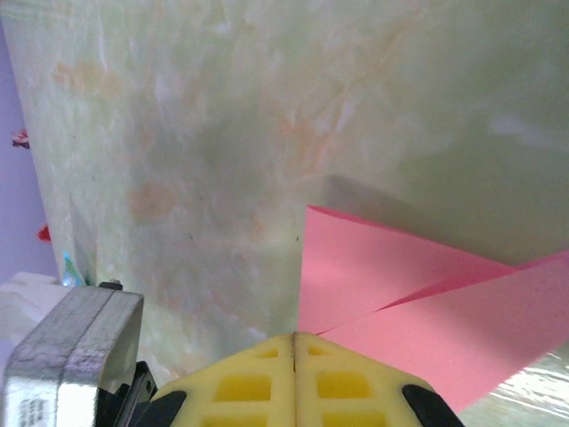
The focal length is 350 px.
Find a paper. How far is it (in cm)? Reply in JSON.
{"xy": [465, 338], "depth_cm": 9.9}
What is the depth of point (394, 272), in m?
0.112
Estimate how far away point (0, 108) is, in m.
0.590
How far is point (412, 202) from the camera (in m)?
0.105
